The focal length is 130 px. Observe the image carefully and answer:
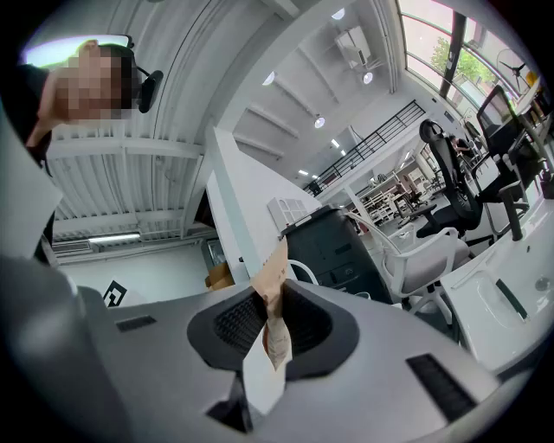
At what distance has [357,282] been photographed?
747mm

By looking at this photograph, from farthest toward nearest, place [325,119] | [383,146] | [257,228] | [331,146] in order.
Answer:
[331,146] → [325,119] → [383,146] → [257,228]

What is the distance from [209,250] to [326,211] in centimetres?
234.1

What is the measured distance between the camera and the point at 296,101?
3827mm

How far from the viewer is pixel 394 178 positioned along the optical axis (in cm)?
395.7

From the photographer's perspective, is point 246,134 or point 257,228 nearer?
point 257,228

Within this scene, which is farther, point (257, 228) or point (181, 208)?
point (181, 208)

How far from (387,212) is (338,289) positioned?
5.297 metres

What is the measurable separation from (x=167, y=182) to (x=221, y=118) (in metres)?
1.494

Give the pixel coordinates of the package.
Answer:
[278,291]

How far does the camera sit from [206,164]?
5.331ft

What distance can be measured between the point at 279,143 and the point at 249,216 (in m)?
5.630

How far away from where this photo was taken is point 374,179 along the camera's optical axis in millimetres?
4604

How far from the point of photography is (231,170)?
3.487 ft

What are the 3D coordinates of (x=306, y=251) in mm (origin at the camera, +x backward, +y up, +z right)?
(-929, -241, 215)

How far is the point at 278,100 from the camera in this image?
11.915ft

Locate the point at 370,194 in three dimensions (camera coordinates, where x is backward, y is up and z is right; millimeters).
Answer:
(-4744, 1010, 3899)

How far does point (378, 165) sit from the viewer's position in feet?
13.762
